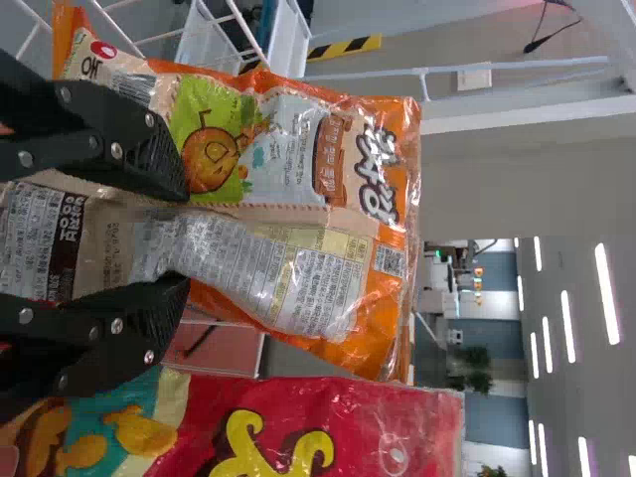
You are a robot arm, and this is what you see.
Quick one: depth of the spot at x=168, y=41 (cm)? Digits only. 160
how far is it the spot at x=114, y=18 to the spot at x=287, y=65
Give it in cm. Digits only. 63
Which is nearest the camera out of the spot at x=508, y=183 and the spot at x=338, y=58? spot at x=508, y=183
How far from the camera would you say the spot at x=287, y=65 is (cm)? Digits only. 156
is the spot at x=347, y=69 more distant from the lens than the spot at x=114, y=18 Yes
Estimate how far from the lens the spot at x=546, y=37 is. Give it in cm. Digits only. 141
